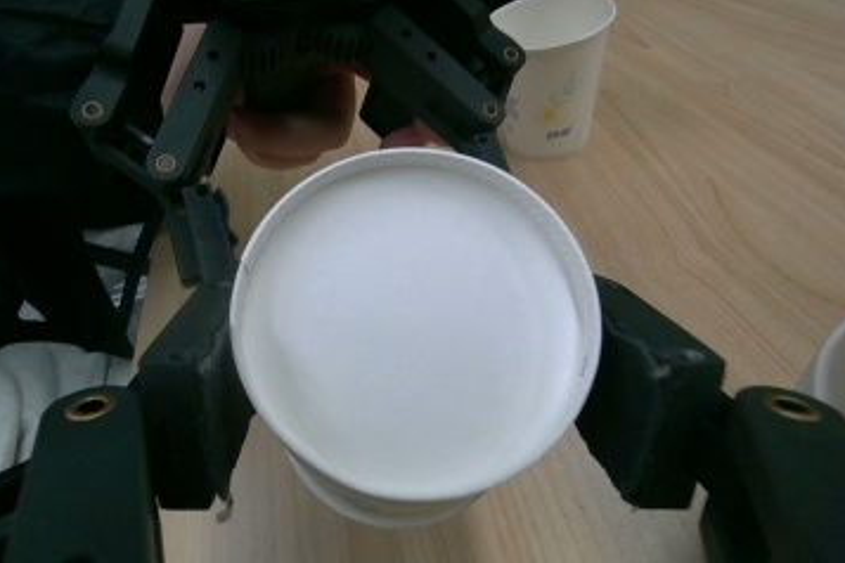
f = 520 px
Q: The white paper cup at pixel (417, 315): how wide? (in m) No need to be exact.
A: about 0.05 metres
